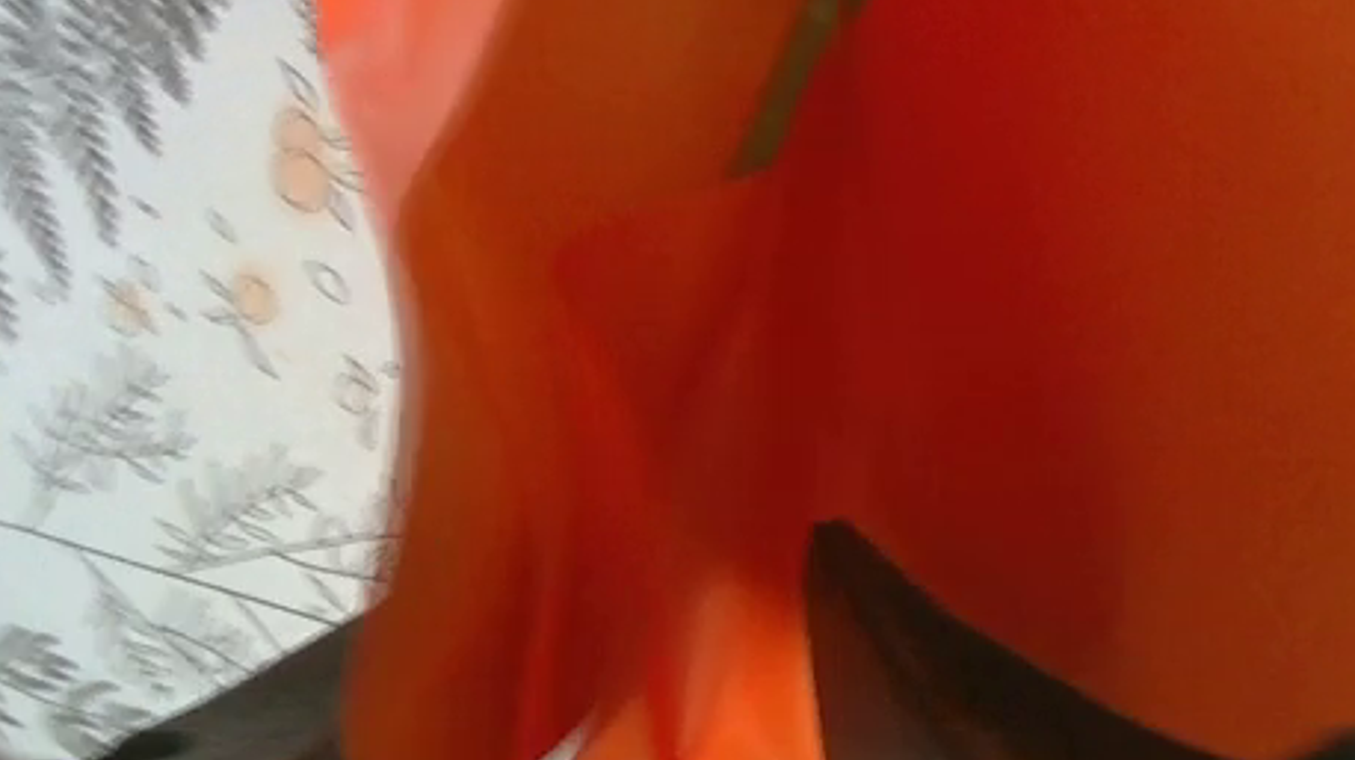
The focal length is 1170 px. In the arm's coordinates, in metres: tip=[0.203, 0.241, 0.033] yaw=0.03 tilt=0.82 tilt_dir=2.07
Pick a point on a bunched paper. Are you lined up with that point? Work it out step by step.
Bunched paper: at (584, 486)
Going straight down, the gripper lands at: (663, 541)
Error right in the picture ≈ -0.004 m
Error up in the picture ≈ 0.010 m
Picture right, in the arm's axes = (cos(yaw), sin(yaw)) = (cos(0.03), sin(0.03)) = (1.000, 0.030)
Picture up, in the arm's axes = (-sin(yaw), cos(yaw)) = (-0.030, 1.000)
Move = error right * picture right + error up * picture up = -0.004 * (1.000, 0.030) + 0.010 * (-0.030, 1.000) = (-0.004, 0.010) m
New position = tip + move = (0.203, 0.241) + (-0.004, 0.010) = (0.199, 0.251) m
Length of the move = sqrt((-0.004)^2 + 0.010^2) = 0.011 m
Lined up (within 0.02 m)? 0.011 < 0.02, so yes
